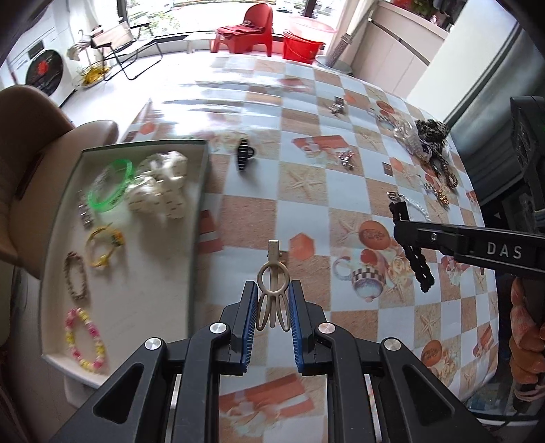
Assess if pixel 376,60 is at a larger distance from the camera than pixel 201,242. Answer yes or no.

Yes.

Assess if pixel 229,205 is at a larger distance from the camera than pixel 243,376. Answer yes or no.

Yes.

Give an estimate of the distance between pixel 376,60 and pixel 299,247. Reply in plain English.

The Euclidean distance from pixel 376,60 to pixel 299,247 measures 158.7 cm.

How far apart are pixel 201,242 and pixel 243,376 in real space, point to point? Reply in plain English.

The distance of pixel 201,242 from pixel 243,376 is about 15.0 cm.

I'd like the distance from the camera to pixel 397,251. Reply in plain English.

The camera's distance to pixel 397,251 comes out to 25.8 cm.

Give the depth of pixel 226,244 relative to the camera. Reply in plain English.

Pixel 226,244 has a depth from the camera of 22.9 cm.

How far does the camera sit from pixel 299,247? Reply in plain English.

The estimated depth of pixel 299,247 from the camera is 24.0 cm.

